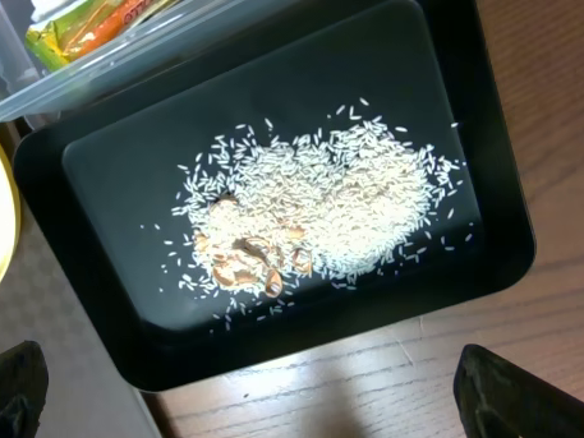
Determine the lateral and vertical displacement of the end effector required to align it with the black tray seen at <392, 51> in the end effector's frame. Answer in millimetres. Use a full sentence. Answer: The in-plane displacement from the gripper axis to the black tray seen at <392, 51> amounts to 86 millimetres to the right and 65 millimetres up.
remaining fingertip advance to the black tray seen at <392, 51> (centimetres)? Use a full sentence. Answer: For the fingertips to be even with the black tray seen at <392, 51>, the arm must advance 19 centimetres.
